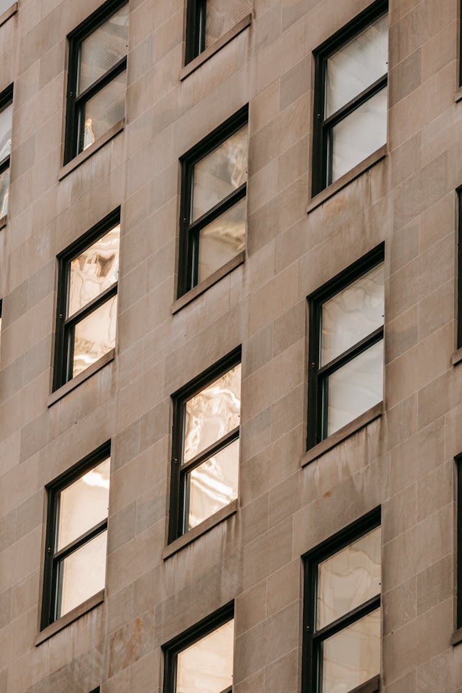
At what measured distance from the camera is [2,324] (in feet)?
144

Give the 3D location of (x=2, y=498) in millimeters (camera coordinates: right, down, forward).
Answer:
(-3914, 2599, 41750)

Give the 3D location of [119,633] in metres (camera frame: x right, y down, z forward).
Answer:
(-1.74, 4.47, 37.88)

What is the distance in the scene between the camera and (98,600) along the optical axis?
38688 millimetres

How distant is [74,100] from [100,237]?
342 cm

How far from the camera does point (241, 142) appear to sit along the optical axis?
39844 mm

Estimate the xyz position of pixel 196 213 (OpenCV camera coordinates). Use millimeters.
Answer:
(-576, -2202, 40281)

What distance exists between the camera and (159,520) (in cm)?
3803

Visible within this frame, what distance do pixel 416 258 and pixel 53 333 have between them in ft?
31.1

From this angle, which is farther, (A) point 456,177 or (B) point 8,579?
(B) point 8,579

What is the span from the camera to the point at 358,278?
36219mm

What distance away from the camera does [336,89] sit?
3828 centimetres

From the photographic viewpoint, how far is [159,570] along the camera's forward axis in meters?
37.6

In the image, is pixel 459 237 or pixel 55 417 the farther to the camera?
pixel 55 417

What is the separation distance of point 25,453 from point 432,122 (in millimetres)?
10232

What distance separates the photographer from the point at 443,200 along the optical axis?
3472 centimetres

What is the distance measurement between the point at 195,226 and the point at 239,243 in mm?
1205

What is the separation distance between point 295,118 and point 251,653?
868 centimetres

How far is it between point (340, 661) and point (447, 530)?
9.44ft

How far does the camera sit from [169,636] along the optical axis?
121ft
